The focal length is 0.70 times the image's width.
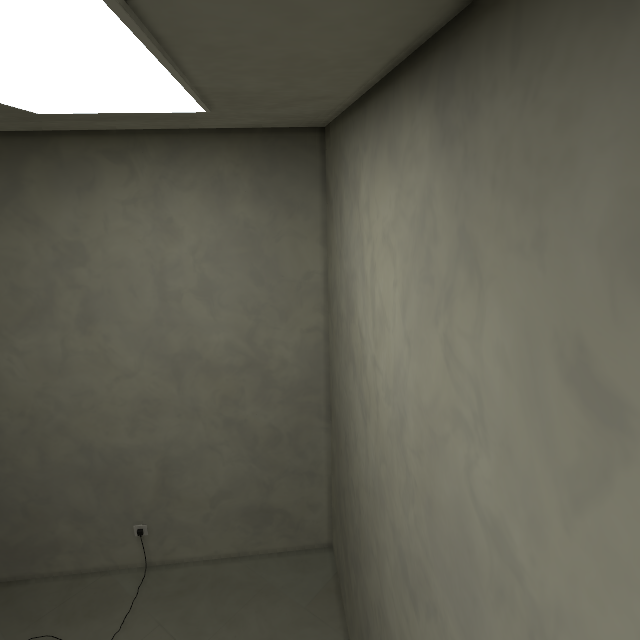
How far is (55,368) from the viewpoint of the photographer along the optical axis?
8.430 ft

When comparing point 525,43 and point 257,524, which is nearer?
point 525,43

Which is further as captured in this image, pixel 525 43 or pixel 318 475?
pixel 318 475

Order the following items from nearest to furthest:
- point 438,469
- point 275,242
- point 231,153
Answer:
point 438,469, point 231,153, point 275,242

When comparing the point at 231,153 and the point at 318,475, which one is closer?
the point at 231,153

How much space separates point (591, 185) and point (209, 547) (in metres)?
3.25

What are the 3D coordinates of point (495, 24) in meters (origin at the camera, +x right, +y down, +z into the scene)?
(0.236, -0.397, 0.612)

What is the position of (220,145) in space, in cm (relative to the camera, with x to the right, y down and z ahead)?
(-50.7, -88.9, 232.1)

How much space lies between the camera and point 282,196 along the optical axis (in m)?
2.43

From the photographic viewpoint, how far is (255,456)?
2884 millimetres

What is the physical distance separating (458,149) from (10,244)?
7.965 feet

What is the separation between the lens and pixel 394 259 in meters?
1.18

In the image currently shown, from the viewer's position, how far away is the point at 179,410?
273.1 cm

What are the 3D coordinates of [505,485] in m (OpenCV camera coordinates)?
(0.267, 0.238, 0.656)

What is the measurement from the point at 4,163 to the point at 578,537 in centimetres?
271.7

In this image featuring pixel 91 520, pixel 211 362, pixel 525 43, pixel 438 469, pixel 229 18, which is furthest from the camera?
pixel 91 520

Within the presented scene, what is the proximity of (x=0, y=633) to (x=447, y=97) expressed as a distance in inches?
138.13

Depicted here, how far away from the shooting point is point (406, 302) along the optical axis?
3.583 ft

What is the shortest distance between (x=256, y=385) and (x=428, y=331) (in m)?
1.93

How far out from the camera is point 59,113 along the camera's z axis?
1572 mm

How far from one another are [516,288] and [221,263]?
6.826 ft

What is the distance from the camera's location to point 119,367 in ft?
8.56

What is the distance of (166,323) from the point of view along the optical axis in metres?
2.56
